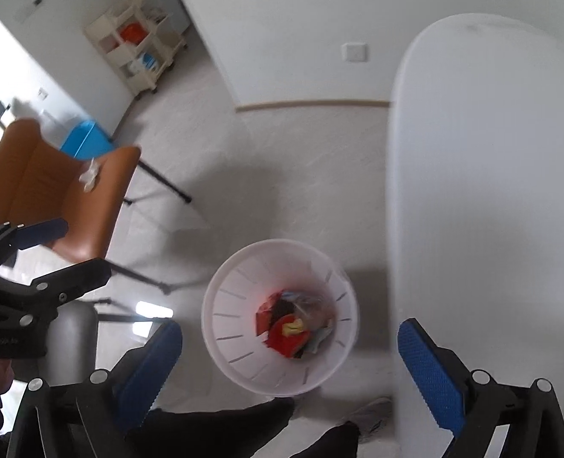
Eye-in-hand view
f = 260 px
Query: Tell me the distance from the viewpoint to pixel [128, 165]. (in cm)
Result: 73 cm
Query: Give the depth of pixel [371, 105] relative to the camera. (in cm)
Result: 112 cm
Query: camera to pixel [379, 92] distance pls
(in cm)
Result: 104 cm
Query: Find the depth of pixel [285, 150]. (in cm)
Result: 112 cm
Query: Estimate the true distance between pixel [379, 92] and pixel [190, 257]. (in cm)
Result: 110 cm
Query: I'd like to know which is nearer the camera: pixel [111, 98] or pixel [482, 131].
Result: Pixel [482, 131]
Query: What's the as-the-crow-flies distance from pixel [111, 98] to pixel [482, 131] in cm?
Result: 208 cm
